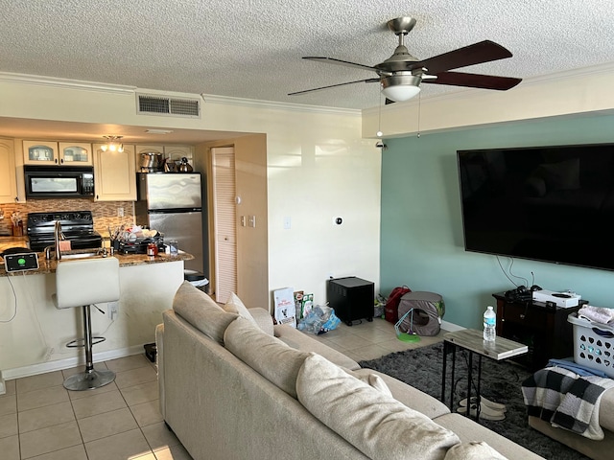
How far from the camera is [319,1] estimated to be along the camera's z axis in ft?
7.02

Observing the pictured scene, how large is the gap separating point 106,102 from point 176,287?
1798mm

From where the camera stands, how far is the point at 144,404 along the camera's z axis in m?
3.31

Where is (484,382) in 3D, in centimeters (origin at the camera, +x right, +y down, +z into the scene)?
(143, 123, 367)

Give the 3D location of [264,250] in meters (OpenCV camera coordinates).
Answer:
(-0.47, 0.23, 5.08)

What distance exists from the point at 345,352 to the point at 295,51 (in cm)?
277

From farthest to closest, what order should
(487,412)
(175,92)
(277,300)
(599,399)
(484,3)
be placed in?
1. (277,300)
2. (175,92)
3. (487,412)
4. (599,399)
5. (484,3)

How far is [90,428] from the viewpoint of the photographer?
2.99 m

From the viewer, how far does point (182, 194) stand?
6145mm

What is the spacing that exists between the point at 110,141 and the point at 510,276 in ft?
16.0

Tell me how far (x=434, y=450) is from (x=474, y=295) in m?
3.70

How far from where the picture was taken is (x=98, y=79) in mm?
3672

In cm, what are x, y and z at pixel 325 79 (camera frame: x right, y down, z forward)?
(15, -122, 369)

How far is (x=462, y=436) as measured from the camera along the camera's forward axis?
6.42 ft

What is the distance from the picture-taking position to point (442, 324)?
5027mm

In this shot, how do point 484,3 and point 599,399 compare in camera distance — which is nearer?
point 484,3

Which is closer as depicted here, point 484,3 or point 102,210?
point 484,3

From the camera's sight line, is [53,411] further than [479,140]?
No

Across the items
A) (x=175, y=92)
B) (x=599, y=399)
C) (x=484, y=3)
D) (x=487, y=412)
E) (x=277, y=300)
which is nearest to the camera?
(x=484, y=3)

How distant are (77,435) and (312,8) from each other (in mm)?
2901

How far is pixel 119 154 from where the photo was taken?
6078 millimetres

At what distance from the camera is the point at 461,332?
10.2 ft

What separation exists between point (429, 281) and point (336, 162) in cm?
174
